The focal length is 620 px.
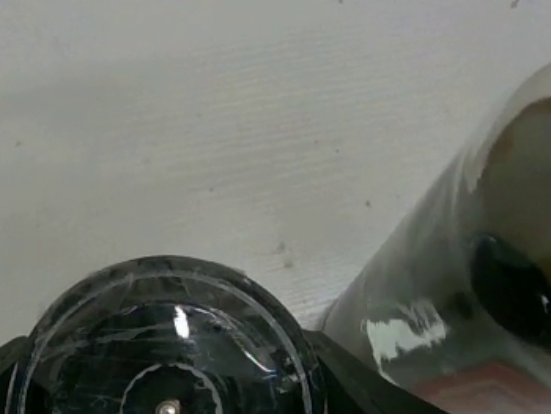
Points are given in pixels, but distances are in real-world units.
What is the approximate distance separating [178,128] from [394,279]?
6.53 inches

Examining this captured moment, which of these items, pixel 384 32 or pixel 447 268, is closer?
pixel 447 268

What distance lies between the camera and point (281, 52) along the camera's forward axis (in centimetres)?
31.3

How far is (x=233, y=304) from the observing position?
0.386ft

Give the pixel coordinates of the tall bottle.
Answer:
(550, 263)

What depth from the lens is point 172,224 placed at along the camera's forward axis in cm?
27.3

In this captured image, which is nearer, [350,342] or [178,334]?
[178,334]

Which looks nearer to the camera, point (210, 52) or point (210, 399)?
point (210, 399)

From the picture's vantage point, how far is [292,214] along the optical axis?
281 mm

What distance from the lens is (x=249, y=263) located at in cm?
27.0

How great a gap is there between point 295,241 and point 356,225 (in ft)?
0.094

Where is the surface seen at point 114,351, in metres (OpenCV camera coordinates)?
(-0.030, 0.027, 0.111)

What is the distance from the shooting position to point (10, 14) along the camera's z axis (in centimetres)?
30.6

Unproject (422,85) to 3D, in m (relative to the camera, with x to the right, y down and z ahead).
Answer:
(0.069, -0.057, 0.313)

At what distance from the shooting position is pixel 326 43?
31.7 centimetres

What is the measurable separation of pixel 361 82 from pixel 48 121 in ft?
0.492

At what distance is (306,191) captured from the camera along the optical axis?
286mm
